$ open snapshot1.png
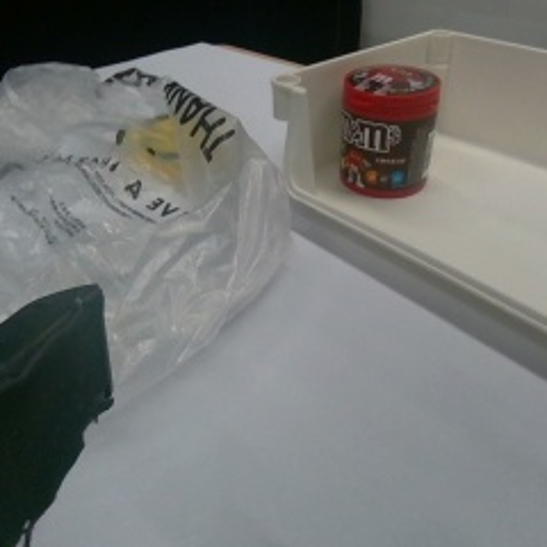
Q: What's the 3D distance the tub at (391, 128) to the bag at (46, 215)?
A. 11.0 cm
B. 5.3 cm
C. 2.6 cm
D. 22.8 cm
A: D
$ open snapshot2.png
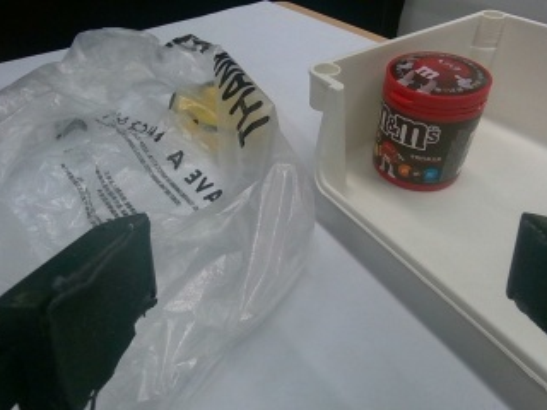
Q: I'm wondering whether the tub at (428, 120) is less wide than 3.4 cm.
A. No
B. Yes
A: A
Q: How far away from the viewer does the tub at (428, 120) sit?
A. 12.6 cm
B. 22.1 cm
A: B
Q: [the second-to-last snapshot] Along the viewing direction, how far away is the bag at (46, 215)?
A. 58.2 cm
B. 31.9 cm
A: B
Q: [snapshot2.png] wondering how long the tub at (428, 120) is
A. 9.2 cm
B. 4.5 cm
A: A
